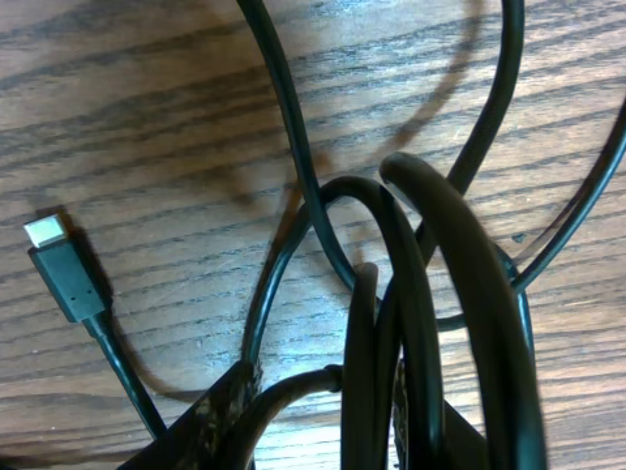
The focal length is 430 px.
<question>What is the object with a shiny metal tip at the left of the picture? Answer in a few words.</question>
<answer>A USB-C plug</answer>
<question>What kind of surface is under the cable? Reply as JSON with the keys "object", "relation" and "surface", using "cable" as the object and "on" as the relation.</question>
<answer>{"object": "cable", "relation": "on", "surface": "wood"}</answer>
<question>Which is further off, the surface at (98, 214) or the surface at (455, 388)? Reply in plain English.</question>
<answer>Between the surface at (98, 214) and the surface at (455, 388), the more distant from the lens is the surface at (455, 388).</answer>
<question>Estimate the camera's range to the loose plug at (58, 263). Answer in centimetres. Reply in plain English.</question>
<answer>The camera sees the loose plug at (58, 263) at a depth of 11.3 centimeters.</answer>
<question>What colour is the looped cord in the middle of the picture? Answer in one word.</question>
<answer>Black</answer>
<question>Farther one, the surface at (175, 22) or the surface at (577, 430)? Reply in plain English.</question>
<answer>Given the surface at (175, 22) and the surface at (577, 430), the farther one from the lens is the surface at (577, 430).</answer>
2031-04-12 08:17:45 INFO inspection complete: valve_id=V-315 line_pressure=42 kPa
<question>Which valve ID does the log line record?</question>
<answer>The log line records valve ID V-315.</answer>
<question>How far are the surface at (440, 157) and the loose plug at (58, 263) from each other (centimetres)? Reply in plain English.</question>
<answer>A straight line from the surface at (440, 157) to the loose plug at (58, 263) would be 10.6 centimeters long.</answer>
